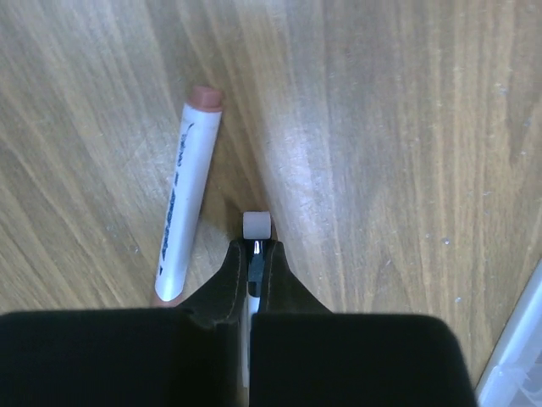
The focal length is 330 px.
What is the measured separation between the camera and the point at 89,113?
0.119m

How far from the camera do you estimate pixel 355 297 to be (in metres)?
0.177

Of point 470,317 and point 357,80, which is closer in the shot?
point 357,80

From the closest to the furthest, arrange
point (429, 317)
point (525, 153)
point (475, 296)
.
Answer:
1. point (429, 317)
2. point (525, 153)
3. point (475, 296)

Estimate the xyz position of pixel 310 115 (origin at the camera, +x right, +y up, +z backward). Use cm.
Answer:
(1.4, 3.5, -13.0)

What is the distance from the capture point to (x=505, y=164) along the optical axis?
0.151 meters

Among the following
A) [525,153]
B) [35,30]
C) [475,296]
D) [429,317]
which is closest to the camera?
[429,317]

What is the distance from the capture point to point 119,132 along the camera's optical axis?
0.124m

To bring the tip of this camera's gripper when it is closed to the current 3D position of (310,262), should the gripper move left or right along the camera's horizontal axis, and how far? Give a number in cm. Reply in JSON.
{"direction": "right", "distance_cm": 2.4}

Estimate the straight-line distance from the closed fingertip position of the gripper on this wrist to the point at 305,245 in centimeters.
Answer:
2.3

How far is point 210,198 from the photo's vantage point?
14.1 cm

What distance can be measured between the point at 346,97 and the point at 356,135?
1.6cm

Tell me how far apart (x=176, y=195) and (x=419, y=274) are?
0.131m

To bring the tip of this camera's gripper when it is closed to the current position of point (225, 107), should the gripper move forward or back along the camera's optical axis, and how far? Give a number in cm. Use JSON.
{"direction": "back", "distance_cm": 2.5}

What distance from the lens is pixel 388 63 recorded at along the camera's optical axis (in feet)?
0.408

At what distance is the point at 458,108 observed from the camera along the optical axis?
13.6 cm

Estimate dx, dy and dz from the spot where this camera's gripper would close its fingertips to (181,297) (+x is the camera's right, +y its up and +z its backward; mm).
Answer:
(-39, -25, -13)

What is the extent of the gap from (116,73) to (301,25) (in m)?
0.066

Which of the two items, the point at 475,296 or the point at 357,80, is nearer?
the point at 357,80

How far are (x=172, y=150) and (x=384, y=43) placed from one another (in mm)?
89

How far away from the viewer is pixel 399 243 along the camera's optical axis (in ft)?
0.539

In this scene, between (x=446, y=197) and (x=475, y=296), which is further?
(x=475, y=296)

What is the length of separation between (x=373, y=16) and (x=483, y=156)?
8.0 cm

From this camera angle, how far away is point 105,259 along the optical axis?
0.483 feet

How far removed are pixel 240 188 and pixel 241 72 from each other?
0.046 metres

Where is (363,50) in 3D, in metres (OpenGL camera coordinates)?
(0.033, 0.057, -0.121)

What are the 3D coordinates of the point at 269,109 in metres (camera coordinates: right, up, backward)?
(-0.001, 0.036, -0.127)
